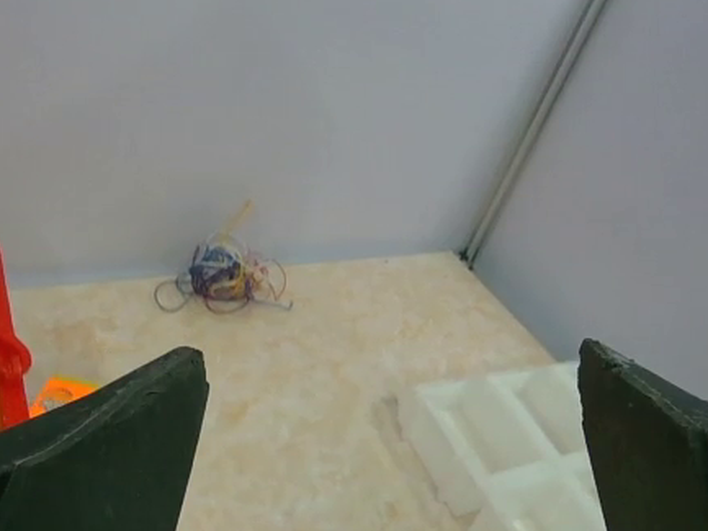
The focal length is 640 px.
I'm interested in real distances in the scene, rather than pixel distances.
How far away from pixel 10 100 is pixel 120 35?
5.09 inches

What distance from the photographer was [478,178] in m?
1.13

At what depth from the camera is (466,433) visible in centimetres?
81.3

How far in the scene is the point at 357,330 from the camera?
92.2 centimetres

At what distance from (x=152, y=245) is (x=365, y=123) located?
340 mm

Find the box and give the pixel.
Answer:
(62, 392)

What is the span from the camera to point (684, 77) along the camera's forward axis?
87.8 centimetres

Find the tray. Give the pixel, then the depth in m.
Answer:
[507, 490], 0.660 m

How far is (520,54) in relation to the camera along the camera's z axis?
98.7 cm

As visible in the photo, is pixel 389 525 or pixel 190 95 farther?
pixel 190 95

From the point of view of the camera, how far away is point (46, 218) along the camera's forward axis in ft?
2.52

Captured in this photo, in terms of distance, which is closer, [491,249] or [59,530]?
[59,530]

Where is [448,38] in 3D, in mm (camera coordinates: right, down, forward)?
(134, -319, 897)

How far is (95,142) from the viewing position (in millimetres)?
740

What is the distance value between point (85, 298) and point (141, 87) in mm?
272

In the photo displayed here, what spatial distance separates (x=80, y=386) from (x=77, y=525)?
576 mm

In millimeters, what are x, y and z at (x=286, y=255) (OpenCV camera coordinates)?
(-104, -15, 1008)

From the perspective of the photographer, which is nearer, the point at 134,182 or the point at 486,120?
the point at 134,182

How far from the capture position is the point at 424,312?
100.8 centimetres
